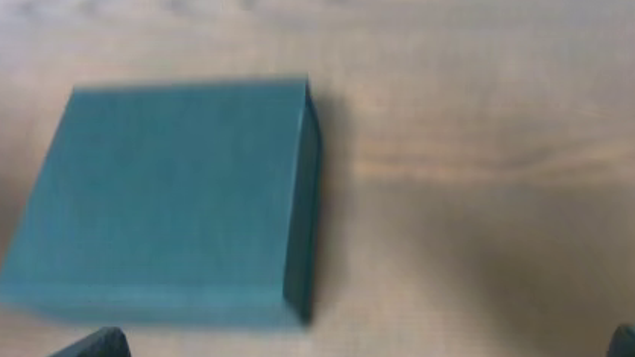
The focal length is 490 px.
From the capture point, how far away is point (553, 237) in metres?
0.377

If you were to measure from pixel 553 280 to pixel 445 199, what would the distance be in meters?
0.106

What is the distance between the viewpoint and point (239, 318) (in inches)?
13.61

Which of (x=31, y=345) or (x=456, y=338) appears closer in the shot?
(x=456, y=338)

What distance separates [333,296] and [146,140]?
187mm

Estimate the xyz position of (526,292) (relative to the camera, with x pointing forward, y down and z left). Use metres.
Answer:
(0.359, 0.086, -0.158)

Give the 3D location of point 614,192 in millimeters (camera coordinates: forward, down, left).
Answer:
(387, 11, -246)

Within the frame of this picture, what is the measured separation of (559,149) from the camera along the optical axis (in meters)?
0.416

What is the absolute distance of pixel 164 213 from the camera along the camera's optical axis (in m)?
0.350

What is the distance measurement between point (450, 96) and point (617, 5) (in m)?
0.215

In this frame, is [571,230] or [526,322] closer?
[526,322]

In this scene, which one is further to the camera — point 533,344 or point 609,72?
point 609,72

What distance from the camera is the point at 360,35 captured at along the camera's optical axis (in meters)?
0.526

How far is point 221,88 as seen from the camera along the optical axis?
40.2cm

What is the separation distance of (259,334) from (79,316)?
13.0 centimetres

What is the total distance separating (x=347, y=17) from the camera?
1.781 feet

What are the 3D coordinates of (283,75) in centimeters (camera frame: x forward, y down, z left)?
(51.3, -10.6, 3.4)

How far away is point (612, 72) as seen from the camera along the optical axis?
17.67 inches

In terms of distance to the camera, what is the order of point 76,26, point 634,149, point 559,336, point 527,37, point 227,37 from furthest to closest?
point 76,26, point 227,37, point 527,37, point 634,149, point 559,336

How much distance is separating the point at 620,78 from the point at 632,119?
0.159 ft

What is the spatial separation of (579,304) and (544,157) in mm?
131

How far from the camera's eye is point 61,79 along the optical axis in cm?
56.3

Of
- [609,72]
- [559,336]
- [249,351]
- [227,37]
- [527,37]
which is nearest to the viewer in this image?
[559,336]
